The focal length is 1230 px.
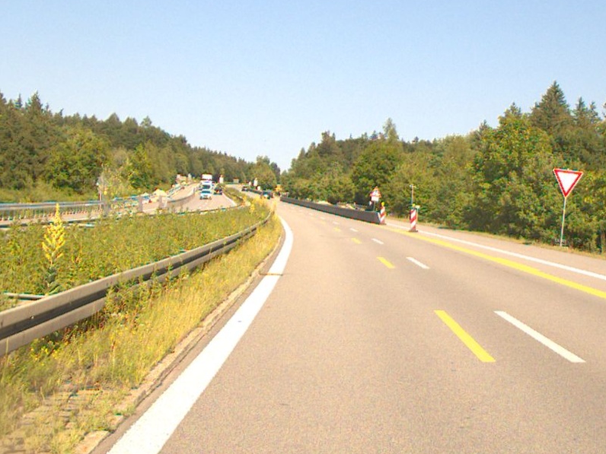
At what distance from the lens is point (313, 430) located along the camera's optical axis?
27.3ft

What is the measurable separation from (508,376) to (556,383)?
1.90ft

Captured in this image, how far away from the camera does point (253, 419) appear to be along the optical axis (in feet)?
28.1

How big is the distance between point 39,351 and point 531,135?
210 feet

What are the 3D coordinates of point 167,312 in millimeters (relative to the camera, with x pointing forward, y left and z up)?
(13138, 1425, -856)

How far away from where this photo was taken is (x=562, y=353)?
41.5ft

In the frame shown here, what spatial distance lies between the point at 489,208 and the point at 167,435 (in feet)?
234

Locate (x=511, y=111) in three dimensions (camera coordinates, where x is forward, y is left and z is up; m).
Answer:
(72.55, -12.39, 6.58)

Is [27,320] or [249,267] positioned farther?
[249,267]

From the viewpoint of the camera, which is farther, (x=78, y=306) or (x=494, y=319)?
(x=494, y=319)

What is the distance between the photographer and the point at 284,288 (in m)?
21.6

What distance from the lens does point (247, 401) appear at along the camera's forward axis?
947 cm

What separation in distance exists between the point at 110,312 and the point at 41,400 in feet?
9.36

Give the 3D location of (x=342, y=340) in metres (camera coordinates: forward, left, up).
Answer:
(13.71, -0.45, -1.20)

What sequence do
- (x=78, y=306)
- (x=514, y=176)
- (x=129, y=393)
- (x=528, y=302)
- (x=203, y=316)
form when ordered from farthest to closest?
(x=514, y=176) > (x=528, y=302) > (x=203, y=316) > (x=78, y=306) > (x=129, y=393)

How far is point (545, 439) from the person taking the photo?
7.92 m

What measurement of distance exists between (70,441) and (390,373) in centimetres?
411

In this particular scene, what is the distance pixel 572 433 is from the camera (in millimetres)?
8120

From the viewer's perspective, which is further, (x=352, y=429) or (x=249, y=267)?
(x=249, y=267)

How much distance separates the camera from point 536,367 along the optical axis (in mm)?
11345

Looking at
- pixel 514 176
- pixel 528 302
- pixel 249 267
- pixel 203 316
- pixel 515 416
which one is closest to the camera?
pixel 515 416

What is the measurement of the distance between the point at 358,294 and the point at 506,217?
49972 mm

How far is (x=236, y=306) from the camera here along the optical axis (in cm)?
1791
